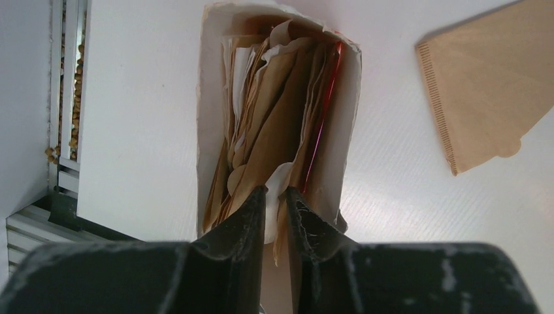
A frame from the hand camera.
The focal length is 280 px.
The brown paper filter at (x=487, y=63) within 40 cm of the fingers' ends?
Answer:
yep
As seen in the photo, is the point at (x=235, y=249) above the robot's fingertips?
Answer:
nope
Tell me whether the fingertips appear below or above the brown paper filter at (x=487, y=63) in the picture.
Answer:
below
